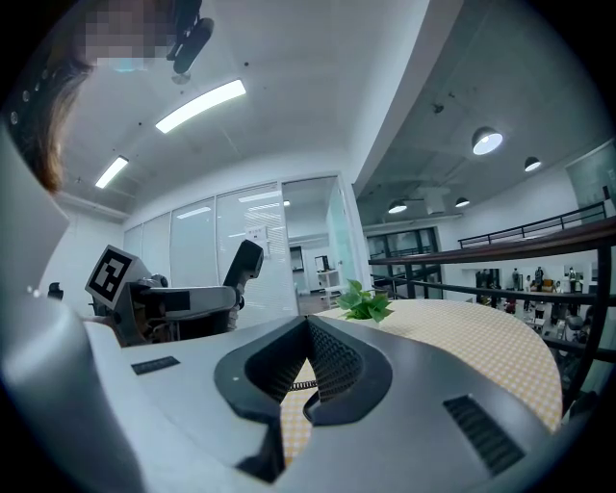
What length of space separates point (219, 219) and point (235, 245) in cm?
51.5

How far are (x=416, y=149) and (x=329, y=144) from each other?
2406 millimetres

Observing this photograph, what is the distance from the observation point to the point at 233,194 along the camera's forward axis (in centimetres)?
209.0

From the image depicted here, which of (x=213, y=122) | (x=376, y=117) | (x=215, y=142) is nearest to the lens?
(x=376, y=117)

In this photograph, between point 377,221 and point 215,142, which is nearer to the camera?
point 215,142

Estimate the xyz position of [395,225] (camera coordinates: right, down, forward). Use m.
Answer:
(3.081, -0.663, 4.712)

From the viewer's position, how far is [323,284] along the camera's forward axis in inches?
172.91

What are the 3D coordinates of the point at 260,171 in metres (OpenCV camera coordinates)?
(-0.767, -1.156, 2.114)

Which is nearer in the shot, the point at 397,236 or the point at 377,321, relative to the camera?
the point at 377,321

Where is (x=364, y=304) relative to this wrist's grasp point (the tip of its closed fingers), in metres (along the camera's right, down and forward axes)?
(0.189, 0.144, 0.331)

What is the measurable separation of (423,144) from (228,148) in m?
4.19

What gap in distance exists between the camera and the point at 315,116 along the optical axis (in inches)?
78.31

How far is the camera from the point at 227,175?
2.14 m

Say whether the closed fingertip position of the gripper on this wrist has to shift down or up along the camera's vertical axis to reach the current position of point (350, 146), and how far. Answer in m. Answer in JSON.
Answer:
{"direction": "up", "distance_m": 1.471}

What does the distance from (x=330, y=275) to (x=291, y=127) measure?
3.56 metres

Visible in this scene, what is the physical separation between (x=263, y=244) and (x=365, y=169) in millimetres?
1691

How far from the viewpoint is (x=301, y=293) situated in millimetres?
4450

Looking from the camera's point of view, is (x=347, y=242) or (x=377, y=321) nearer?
(x=377, y=321)

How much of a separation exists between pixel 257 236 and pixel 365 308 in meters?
1.84

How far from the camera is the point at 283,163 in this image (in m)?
2.11

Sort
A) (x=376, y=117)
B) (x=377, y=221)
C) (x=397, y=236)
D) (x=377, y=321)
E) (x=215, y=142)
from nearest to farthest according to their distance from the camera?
(x=377, y=321) → (x=376, y=117) → (x=215, y=142) → (x=377, y=221) → (x=397, y=236)

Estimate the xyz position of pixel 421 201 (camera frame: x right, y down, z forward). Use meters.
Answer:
(3.492, -1.326, 3.758)

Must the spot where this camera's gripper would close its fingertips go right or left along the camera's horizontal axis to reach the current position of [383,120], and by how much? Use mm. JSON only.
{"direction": "right", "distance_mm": 645}

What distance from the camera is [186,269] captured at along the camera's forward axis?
6.481ft

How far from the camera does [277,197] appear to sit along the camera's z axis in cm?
206.2

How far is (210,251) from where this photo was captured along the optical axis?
1989 mm

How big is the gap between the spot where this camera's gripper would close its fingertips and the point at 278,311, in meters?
2.02
